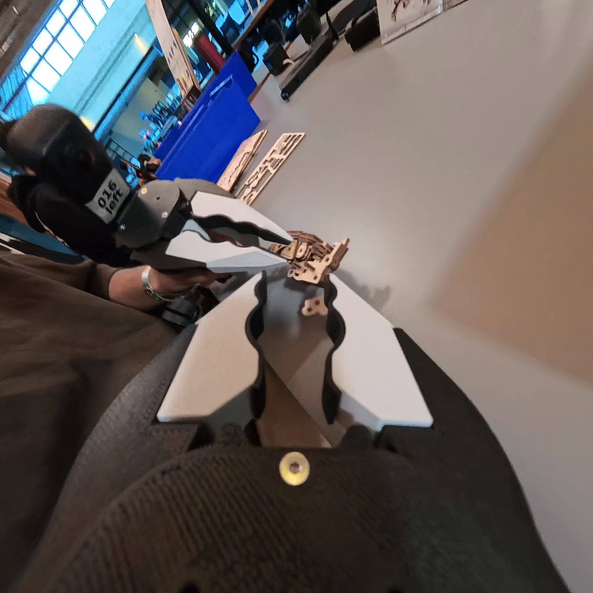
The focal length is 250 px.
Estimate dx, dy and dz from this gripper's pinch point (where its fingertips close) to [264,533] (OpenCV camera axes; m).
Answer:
(-0.005, 0.054, -0.111)

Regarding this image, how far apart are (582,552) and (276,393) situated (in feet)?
0.54

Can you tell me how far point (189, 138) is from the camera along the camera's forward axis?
0.56 metres

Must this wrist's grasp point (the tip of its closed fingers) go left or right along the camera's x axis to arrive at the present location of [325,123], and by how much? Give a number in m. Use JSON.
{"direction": "right", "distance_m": 0.043}

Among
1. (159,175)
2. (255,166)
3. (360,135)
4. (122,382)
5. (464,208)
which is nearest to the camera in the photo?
(464,208)

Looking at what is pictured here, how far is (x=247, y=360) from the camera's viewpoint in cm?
7.9

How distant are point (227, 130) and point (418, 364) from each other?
27.17 inches

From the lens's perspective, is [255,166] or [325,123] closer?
[325,123]

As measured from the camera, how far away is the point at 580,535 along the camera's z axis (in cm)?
8.5

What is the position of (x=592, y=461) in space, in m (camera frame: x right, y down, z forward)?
(0.107, 0.060, 0.090)

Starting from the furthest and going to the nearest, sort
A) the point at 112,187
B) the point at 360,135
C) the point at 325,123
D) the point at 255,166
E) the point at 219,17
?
the point at 219,17, the point at 255,166, the point at 325,123, the point at 360,135, the point at 112,187

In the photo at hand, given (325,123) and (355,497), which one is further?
(325,123)

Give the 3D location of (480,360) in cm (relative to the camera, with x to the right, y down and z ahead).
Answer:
(9.2, 3.2, 12.4)

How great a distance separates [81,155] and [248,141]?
0.48 meters

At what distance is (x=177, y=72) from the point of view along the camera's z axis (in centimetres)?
116.9

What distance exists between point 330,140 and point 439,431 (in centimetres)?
36.8

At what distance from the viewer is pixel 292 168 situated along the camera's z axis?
0.37 m

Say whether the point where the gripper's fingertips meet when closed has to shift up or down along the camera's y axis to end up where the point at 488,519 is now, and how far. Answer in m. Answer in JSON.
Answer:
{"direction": "down", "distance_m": 0.056}

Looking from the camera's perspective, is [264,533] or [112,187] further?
[112,187]

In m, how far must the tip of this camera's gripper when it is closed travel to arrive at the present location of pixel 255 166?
0.42

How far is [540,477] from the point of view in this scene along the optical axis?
0.10m

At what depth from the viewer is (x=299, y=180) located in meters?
0.34

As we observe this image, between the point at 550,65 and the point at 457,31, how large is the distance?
14.5 cm

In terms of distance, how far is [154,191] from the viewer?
0.753 ft

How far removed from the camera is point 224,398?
6.7 centimetres

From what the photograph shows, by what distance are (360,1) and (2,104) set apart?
6885mm

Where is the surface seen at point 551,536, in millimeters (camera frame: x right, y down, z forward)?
(90, 85, 88)
